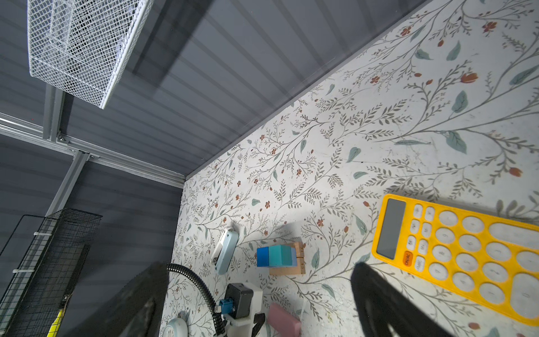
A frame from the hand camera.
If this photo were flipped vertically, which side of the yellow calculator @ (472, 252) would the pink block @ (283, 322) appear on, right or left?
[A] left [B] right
[A]

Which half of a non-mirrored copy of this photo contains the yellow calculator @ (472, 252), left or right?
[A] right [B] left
[A]

